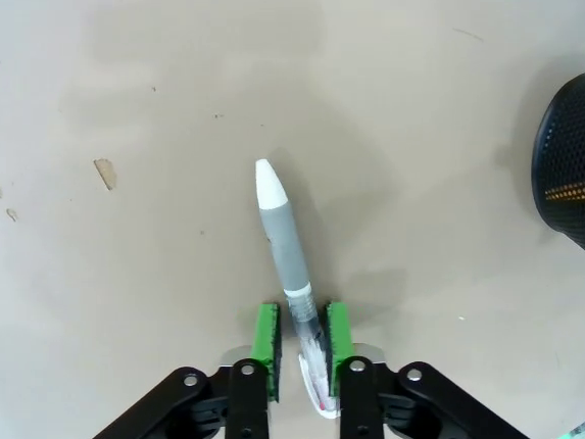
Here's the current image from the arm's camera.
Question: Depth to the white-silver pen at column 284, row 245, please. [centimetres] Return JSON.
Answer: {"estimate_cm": 13.2}

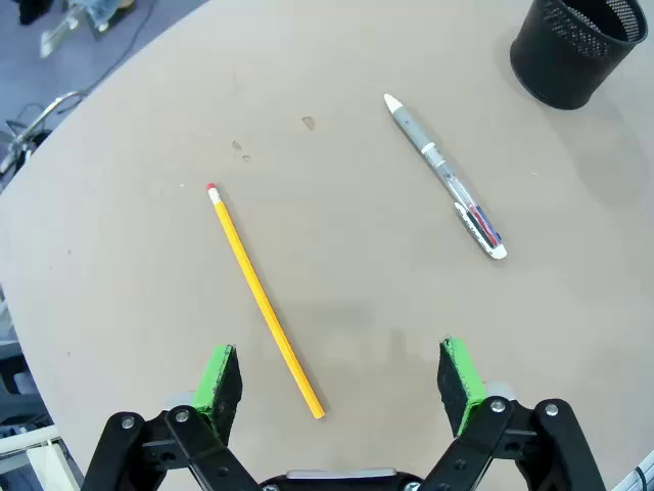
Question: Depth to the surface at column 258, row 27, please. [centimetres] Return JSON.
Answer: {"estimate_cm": 28.4}

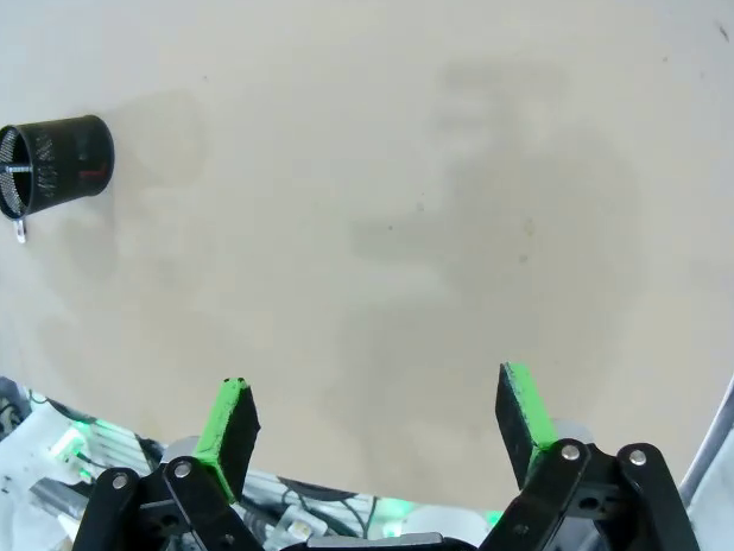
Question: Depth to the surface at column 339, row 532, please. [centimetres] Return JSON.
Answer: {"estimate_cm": 63.1}

